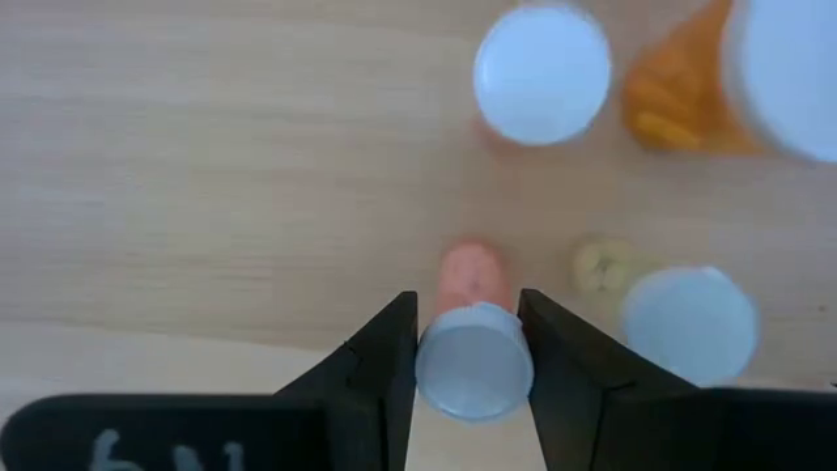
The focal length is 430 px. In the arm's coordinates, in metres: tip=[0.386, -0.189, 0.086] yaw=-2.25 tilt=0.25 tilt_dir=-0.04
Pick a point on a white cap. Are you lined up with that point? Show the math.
White cap: at (542, 64)
Spot straight below the gripper: (456, 309)
Error right in the image ≈ 0.017 m
Error up in the image ≈ 0.056 m
Image right, in the arm's axes = (cos(yaw), sin(yaw)) = (cos(-2.25), sin(-2.25)) = (-0.628, -0.778)
Image up, in the arm's axes = (-sin(yaw), cos(yaw)) = (0.778, -0.628)
Move = error right · image right + error up · image up = 0.017 · (-0.628, -0.778) + 0.056 · (0.778, -0.628) = (0.033, -0.048) m
Target = tip + move = (0.386, -0.189) + (0.033, -0.048) = (0.419, -0.237) m
Length of the move = √(0.033² + (-0.048)²) = 0.058 m
Lined up (within 0.02 m)? 0.058 ≥ 0.02, so no
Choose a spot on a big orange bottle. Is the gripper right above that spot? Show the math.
Big orange bottle: at (730, 87)
Spot straight below the gripper: (456, 309)
Error right in the image ≈ 0.057 m
Error up in the image ≈ 0.052 m
Image right, in the arm's axes = (cos(yaw), sin(yaw)) = (cos(-2.25), sin(-2.25)) = (-0.628, -0.778)
Image up, in the arm's axes = (-sin(yaw), cos(yaw)) = (0.778, -0.628)
Move = error right · image right + error up · image up = 0.057 · (-0.628, -0.778) + 0.052 · (0.778, -0.628) = (0.005, -0.077) m
Target = tip + move = (0.386, -0.189) + (0.005, -0.077) = (0.391, -0.266) m
Length of the move = √(0.005² + (-0.077)²) = 0.077 m
Lined up (within 0.02 m)? 0.077 ≥ 0.02, so no
